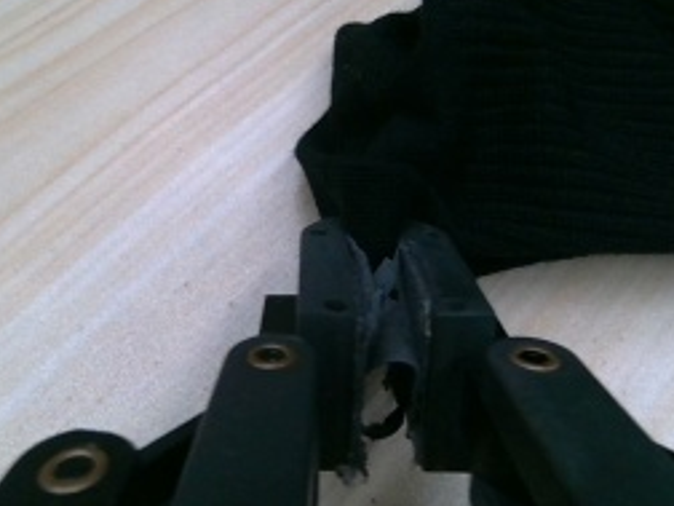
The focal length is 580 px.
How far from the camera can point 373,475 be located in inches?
4.01

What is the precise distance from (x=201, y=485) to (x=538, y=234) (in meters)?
0.07

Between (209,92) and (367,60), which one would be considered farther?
(209,92)

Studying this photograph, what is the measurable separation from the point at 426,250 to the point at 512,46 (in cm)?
4.0

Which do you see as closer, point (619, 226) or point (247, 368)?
point (247, 368)

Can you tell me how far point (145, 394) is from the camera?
0.11 metres

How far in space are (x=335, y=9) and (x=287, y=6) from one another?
13 mm

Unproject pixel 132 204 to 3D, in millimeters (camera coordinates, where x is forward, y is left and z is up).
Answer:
(125, 45, 11)

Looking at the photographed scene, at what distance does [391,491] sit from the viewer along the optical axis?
0.331ft

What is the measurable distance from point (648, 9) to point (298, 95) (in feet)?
0.25

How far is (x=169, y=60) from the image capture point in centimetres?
14.4

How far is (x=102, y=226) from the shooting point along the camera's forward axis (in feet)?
0.40

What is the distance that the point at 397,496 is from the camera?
0.330ft

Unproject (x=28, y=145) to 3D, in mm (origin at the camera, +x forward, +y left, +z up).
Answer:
(131, 71, 25)

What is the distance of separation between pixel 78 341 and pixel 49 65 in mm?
75

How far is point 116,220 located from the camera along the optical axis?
12.3 cm

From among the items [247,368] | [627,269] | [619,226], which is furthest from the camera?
[627,269]

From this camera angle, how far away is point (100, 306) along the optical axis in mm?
114

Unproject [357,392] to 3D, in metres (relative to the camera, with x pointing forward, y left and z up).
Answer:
(0.075, -0.002, -0.018)

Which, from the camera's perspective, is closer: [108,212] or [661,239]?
[661,239]

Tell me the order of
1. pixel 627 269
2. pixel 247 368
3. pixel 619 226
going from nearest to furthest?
pixel 247 368
pixel 619 226
pixel 627 269

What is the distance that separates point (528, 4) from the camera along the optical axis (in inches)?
4.04

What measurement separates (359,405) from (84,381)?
60 millimetres
